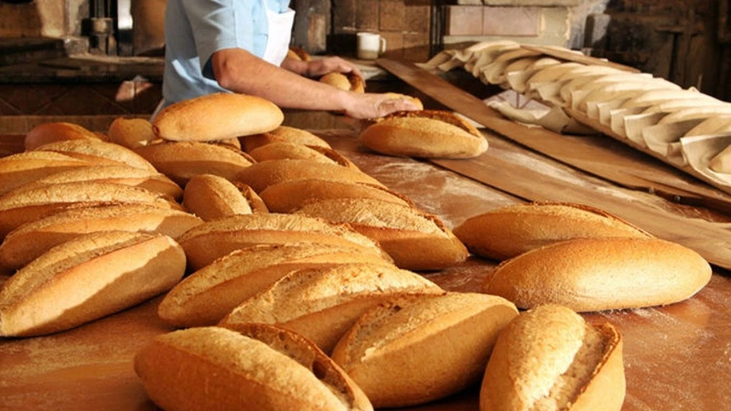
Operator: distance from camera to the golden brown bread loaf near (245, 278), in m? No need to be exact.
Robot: 1.5 metres
